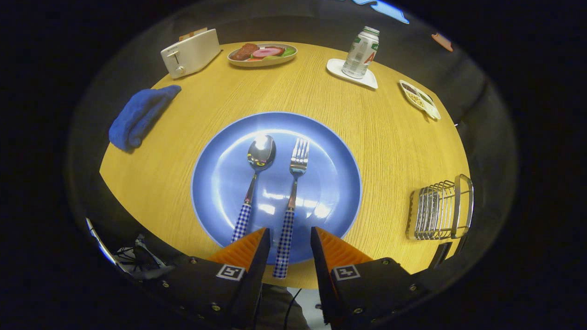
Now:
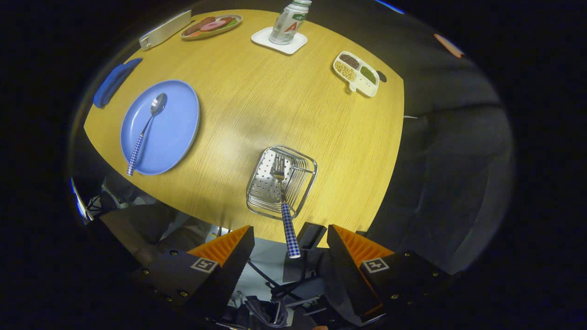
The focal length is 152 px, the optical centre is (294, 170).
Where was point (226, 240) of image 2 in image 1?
on the gripper
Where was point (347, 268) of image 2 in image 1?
on the gripper
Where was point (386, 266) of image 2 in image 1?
on the gripper
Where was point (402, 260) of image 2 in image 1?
on the gripper
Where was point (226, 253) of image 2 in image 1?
on the gripper
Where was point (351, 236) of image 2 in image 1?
on the gripper
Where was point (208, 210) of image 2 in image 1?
hidden
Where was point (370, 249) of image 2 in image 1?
on the gripper
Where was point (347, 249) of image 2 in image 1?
on the gripper
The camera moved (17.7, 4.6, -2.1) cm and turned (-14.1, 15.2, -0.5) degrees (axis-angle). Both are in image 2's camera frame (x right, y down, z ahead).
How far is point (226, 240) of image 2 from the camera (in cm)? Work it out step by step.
Same point in image 1: it moves with the camera, so can't triangulate
Estimated depth ≈ 10.7 cm
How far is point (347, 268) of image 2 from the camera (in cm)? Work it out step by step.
Same point in image 1: it moves with the camera, so can't triangulate
Estimated depth ≈ 8.0 cm
